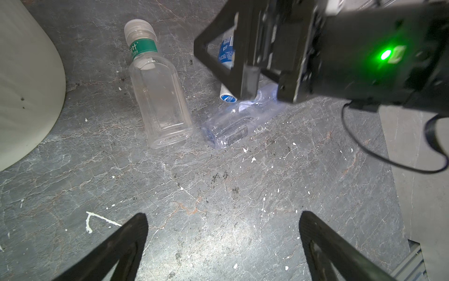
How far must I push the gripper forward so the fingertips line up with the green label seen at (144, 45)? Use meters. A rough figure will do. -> 0.18m
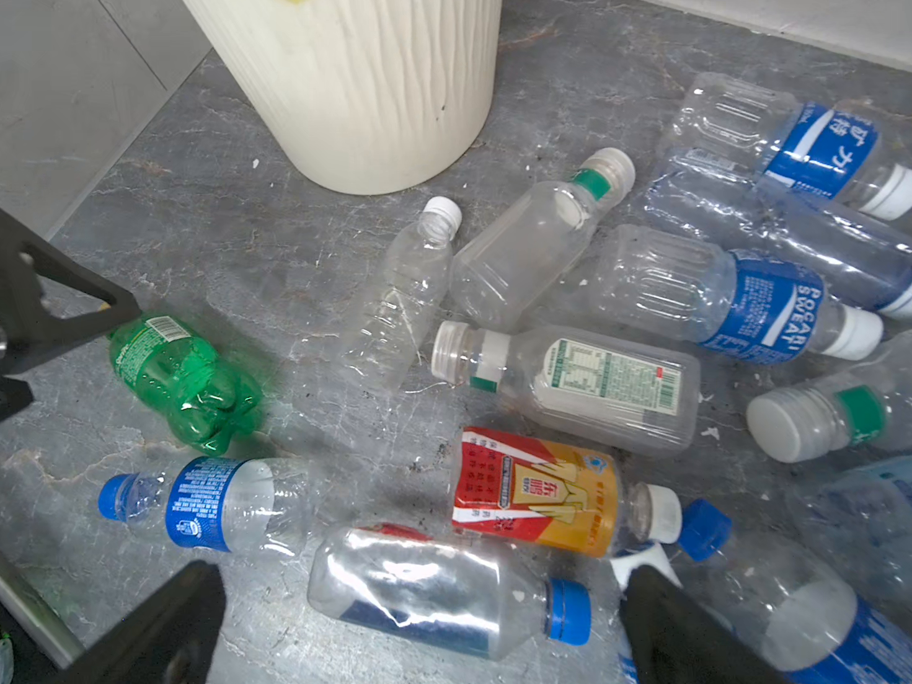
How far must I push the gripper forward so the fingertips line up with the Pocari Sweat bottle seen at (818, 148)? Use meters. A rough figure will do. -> 0.24m
